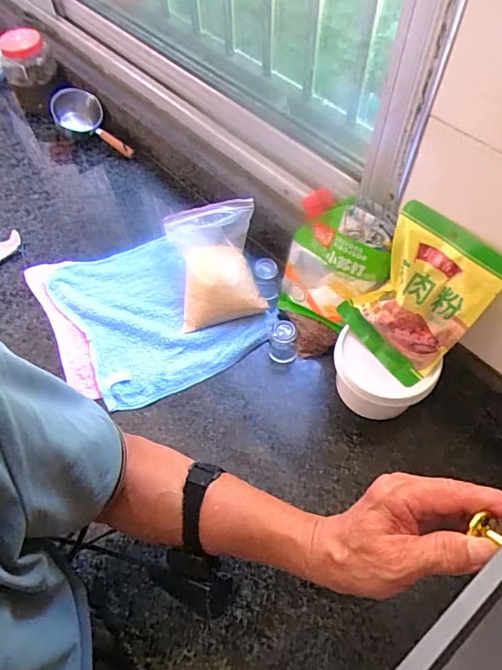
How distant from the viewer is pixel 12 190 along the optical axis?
877mm

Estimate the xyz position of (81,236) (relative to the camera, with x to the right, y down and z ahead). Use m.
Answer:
(-0.303, -0.177, 0.819)

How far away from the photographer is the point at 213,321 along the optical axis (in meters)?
0.683

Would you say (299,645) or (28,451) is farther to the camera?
(299,645)

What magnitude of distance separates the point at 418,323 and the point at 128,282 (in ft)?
1.488

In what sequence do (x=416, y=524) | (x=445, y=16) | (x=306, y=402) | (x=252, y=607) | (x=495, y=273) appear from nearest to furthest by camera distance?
(x=416, y=524)
(x=445, y=16)
(x=495, y=273)
(x=252, y=607)
(x=306, y=402)

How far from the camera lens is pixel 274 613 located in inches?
20.26

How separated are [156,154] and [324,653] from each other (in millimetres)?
834

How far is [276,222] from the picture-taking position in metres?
0.732

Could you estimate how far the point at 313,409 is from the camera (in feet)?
2.086

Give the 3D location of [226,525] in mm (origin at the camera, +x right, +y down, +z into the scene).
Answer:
(-20, 151, 363)

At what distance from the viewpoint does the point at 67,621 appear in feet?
1.163

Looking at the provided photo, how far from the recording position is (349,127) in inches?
31.16

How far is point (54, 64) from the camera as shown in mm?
979

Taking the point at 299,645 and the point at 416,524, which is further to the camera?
the point at 299,645

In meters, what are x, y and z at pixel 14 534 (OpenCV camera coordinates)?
(-0.143, 0.121, 0.277)

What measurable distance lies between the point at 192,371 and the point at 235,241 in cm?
21.6

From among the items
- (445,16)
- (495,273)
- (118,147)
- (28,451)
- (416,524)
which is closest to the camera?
(28,451)

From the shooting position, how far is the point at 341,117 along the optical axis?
2.608 feet

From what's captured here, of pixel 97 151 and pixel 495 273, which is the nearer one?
pixel 495 273

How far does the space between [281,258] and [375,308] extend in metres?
0.242

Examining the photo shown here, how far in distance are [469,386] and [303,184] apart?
37.3cm

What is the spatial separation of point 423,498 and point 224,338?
0.425 meters
